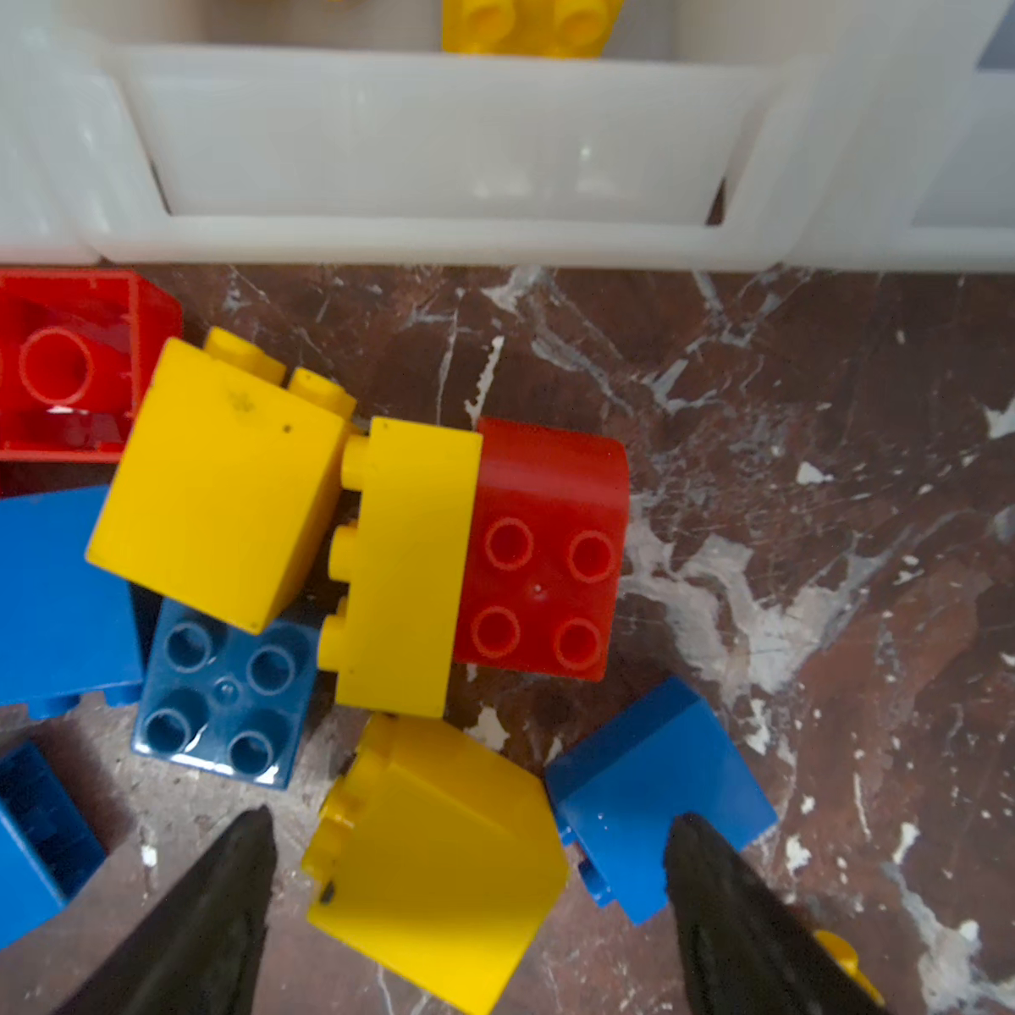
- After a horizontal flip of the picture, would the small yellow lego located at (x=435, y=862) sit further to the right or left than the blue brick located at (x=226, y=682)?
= left
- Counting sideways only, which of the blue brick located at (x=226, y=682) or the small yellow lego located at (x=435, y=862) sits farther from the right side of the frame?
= the blue brick
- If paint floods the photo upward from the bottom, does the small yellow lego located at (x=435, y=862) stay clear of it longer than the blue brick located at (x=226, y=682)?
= no
